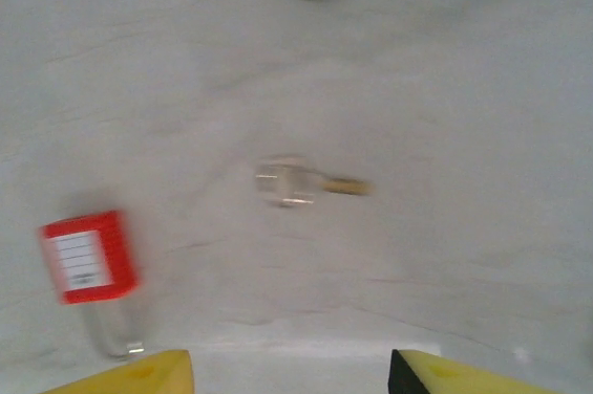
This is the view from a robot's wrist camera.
What is the lateral distance, with direction, from the gripper tips to the key at pixel (305, 182)?
Answer: right: 0.8 cm
Determine if the end effector, advanced 7 cm along its pointing direction, would still be short of the key at pixel (305, 182). Answer yes or no.
Answer: yes
